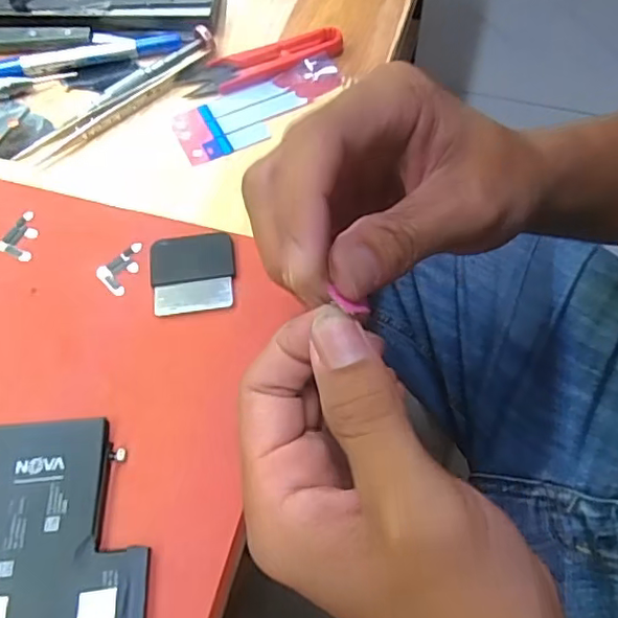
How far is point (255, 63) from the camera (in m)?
0.361
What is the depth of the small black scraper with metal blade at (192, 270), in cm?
29.2
